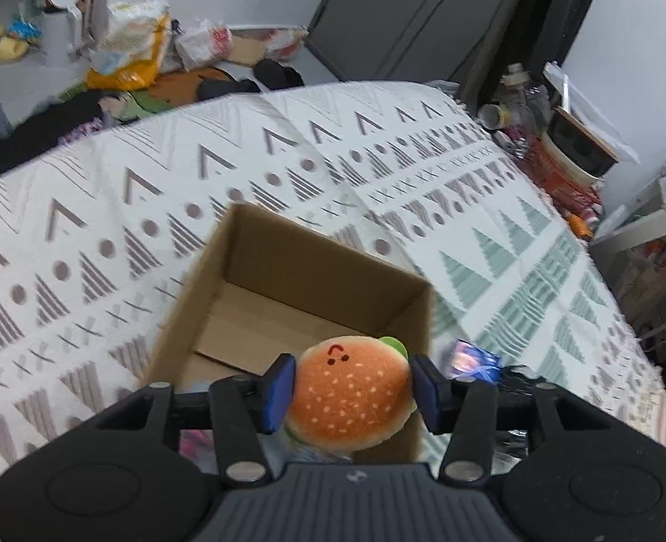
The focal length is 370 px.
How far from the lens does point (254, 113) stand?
0.42 meters

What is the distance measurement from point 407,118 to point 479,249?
0.24 m

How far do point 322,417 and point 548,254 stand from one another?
1.750ft

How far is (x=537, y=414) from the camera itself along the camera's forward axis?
0.249ft

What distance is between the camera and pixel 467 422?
0.246ft

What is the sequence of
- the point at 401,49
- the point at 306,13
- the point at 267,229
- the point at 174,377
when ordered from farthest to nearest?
the point at 306,13
the point at 401,49
the point at 267,229
the point at 174,377

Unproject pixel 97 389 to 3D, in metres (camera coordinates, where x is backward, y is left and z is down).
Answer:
(-0.221, 0.172, 0.085)

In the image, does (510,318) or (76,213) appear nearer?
(76,213)

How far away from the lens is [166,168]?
335mm

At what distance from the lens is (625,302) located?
30.77 inches

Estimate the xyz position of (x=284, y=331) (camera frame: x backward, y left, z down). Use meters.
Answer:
(-0.301, 0.040, 0.049)

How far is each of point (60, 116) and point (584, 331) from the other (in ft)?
3.80

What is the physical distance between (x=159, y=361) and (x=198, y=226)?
0.17 meters

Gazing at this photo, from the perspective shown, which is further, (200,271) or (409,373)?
(200,271)

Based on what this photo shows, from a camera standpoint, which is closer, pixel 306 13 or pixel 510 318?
pixel 510 318

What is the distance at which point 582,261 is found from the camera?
56.3cm

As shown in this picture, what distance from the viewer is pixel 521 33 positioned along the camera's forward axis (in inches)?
23.78

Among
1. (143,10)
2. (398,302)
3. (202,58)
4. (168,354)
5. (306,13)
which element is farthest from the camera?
(306,13)

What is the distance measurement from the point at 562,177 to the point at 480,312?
1.268 ft

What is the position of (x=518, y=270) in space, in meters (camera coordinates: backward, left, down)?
(-0.466, -0.252, -0.001)

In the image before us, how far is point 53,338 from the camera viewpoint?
223mm

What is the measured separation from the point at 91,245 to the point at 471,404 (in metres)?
0.31

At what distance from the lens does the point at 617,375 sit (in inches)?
17.82
